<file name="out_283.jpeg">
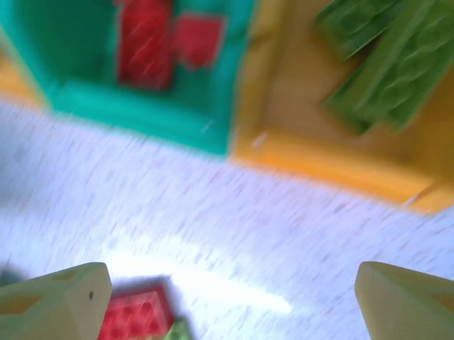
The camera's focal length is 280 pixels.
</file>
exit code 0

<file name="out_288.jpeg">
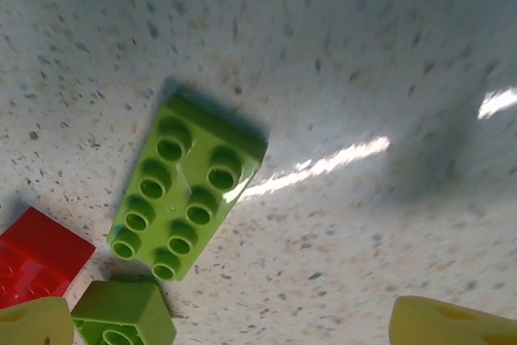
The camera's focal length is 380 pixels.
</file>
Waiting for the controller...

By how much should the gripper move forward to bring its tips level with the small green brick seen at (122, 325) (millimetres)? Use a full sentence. For the fingertips to be even with the small green brick seen at (122, 325), the arm must advance 35 mm.
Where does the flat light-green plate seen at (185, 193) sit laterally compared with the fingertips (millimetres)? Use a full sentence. The lateral move that lines the hand up with the flat light-green plate seen at (185, 193) is 13 mm to the left.
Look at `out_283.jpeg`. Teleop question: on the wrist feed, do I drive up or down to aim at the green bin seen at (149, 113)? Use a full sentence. In my own camera frame, to point at the green bin seen at (149, 113) I have to go up.
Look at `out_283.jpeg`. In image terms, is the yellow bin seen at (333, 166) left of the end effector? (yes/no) No.
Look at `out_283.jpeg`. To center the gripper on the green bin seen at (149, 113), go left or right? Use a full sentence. The lateral correction needed for the green bin seen at (149, 113) is to the left.
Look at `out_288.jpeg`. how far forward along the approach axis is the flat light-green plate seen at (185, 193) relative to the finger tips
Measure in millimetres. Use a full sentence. The fingertips would come level with the flat light-green plate seen at (185, 193) after a forward move of 34 mm.
